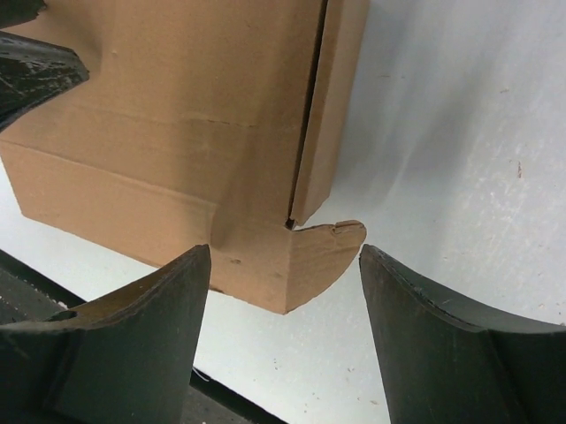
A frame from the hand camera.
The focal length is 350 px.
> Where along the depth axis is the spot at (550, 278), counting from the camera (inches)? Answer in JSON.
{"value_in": 6.1}
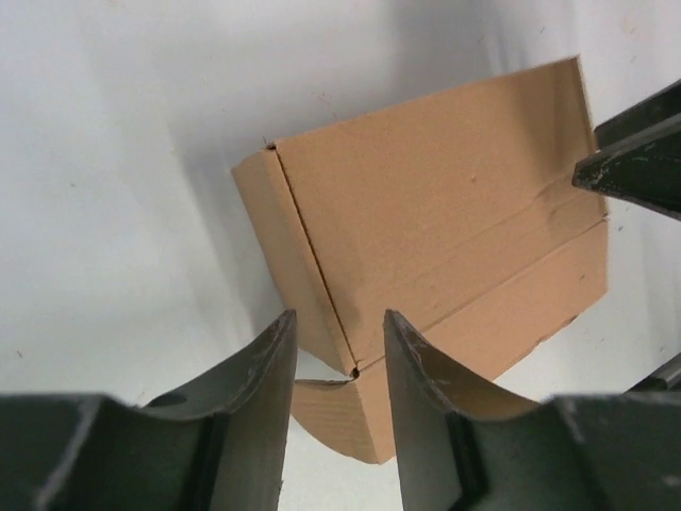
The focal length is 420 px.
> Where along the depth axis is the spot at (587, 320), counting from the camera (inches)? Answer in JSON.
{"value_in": 12.4}
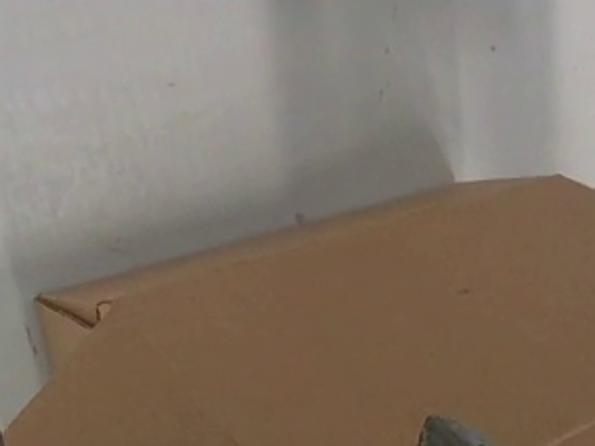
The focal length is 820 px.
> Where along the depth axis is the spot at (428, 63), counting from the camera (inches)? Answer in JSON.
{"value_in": 12.9}
